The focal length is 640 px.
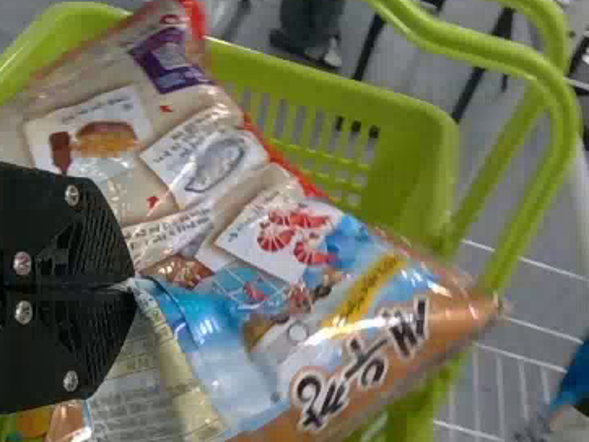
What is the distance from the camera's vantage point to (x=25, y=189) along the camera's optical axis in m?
0.139

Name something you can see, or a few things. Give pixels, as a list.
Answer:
- orange-brown snack bag (262, 290)

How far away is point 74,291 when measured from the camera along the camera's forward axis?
0.485ft

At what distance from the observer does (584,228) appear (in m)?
0.287

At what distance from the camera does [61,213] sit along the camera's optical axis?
145 millimetres

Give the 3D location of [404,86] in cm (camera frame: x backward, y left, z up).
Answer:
(-227.6, -38.7, 46.8)

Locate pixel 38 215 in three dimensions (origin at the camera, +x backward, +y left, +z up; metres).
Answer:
(-0.140, 0.053, 0.001)

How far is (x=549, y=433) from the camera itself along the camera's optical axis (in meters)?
0.432

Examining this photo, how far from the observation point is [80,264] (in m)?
0.150

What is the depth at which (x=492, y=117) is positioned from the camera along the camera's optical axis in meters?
2.321

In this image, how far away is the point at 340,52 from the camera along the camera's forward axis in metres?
2.253
